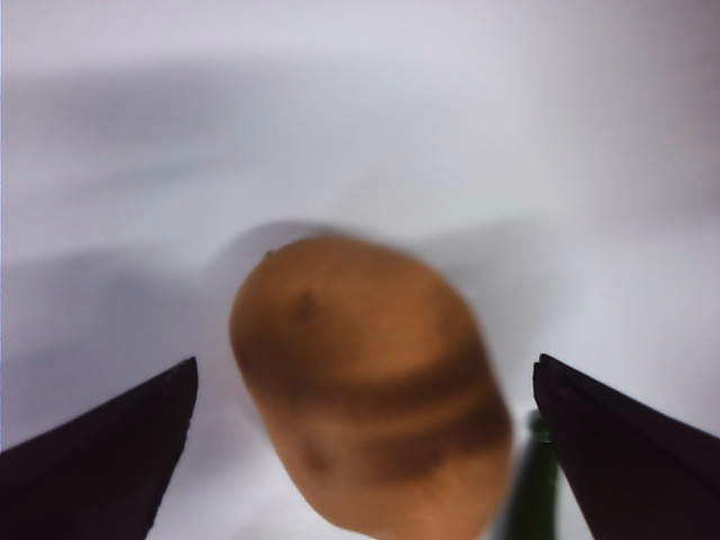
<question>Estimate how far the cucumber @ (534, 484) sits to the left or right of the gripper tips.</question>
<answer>right 3.3 cm</answer>
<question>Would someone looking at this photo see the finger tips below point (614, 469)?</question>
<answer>no</answer>
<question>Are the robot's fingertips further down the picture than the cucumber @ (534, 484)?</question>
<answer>no</answer>
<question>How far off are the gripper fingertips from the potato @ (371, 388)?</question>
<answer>1.0 cm</answer>
